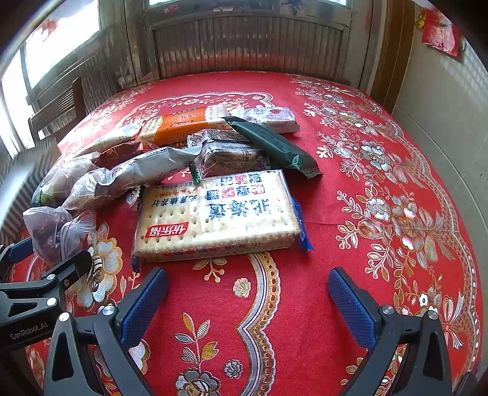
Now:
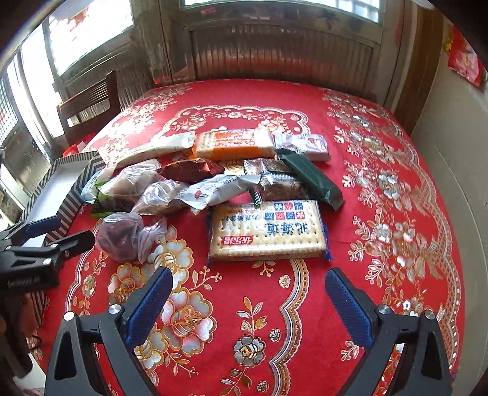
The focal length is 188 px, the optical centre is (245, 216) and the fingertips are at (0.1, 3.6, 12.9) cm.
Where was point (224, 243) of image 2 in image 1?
[149, 236]
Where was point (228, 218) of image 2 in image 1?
[158, 203]
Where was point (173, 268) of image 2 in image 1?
[100, 274]
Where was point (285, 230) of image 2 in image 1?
[235, 210]
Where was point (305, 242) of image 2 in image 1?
[266, 225]
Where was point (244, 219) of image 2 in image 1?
[178, 201]
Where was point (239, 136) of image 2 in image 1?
[189, 115]
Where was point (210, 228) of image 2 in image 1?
[137, 217]
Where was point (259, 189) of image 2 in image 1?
[200, 162]
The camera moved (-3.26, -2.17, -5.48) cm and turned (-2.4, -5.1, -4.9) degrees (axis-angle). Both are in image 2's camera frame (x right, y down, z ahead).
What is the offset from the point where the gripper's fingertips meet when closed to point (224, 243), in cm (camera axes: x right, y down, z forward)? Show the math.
In image 1: (149, 236)
Lens distortion: too large to triangulate
Depth by eye ~ 16.9 cm
Right of the camera = (x - centre x) * depth / focal length = (224 - 245) * 16.9 / 188 = -1.9 cm
Down from the camera = (y - centre y) * depth / focal length = (243 - 216) * 16.9 / 188 = 2.4 cm
From the fingertips = (right, down, depth) - fingertips = (-1.9, 2.4, 16.9) - (0.1, 3.6, 12.9) = (-2.0, -1.2, 4.0) cm
Between the fingers? no
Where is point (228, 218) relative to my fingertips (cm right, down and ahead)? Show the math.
In image 1: (158, 203)
Lens distortion: too large to triangulate
Depth by eye ~ 18.4 cm
Right of the camera = (x - centre x) * depth / focal length = (228 - 245) * 18.4 / 188 = -1.7 cm
Down from the camera = (y - centre y) * depth / focal length = (218 - 216) * 18.4 / 188 = 0.2 cm
From the fingertips = (right, down, depth) - fingertips = (-1.7, 0.2, 18.4) - (0.1, 3.6, 12.9) = (-1.8, -3.4, 5.5) cm
Between the fingers? no
